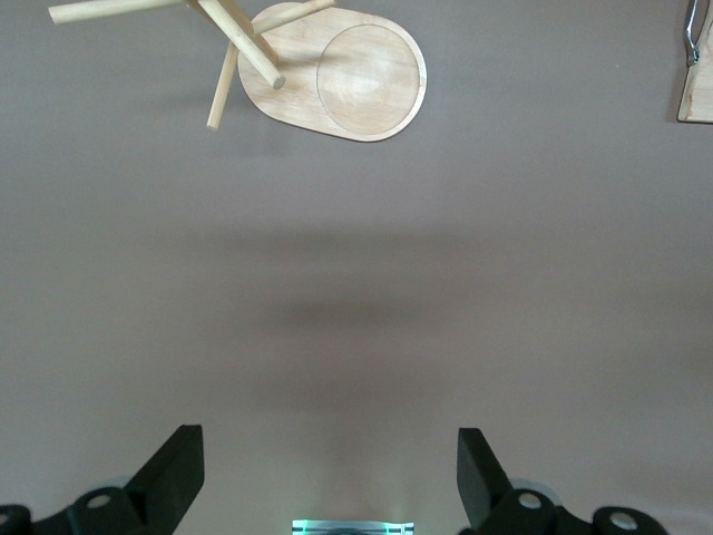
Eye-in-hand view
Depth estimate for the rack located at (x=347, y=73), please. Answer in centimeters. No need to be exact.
~49 cm
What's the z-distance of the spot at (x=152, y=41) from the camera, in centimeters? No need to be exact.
~48 cm
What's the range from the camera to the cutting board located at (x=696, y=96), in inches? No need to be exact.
~20 in
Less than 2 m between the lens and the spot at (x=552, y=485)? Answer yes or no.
yes
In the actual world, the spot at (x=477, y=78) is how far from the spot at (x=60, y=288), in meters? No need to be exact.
~0.59 m
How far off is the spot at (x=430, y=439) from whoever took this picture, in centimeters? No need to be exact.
~64 cm
